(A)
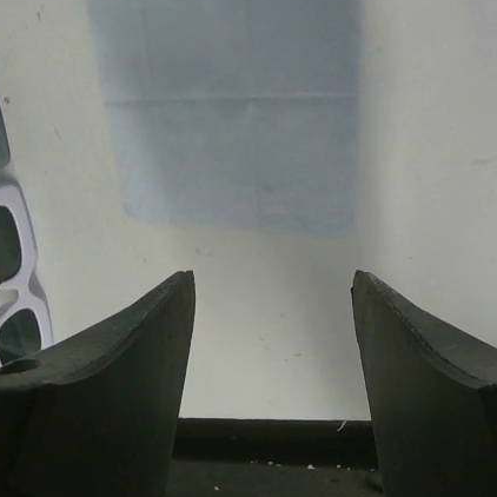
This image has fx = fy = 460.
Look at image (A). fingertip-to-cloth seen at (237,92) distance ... 123 mm
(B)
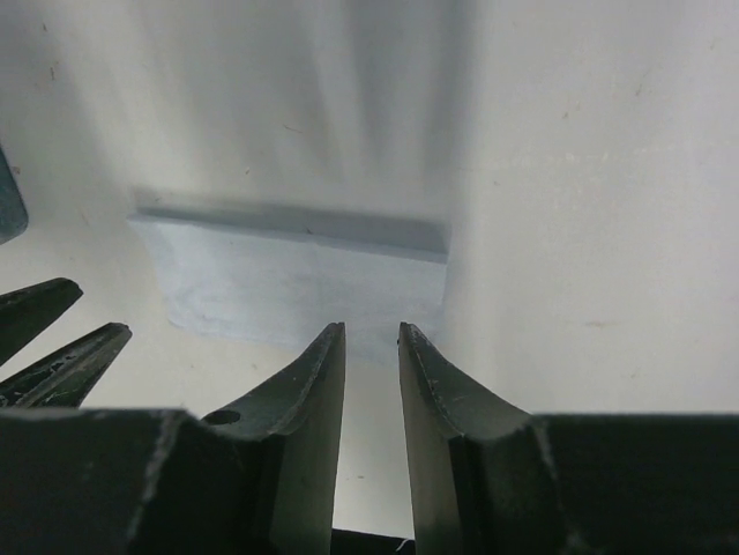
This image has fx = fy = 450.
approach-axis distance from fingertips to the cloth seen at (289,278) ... 46 mm
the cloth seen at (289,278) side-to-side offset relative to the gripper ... left 37 mm
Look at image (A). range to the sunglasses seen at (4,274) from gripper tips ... 231 mm
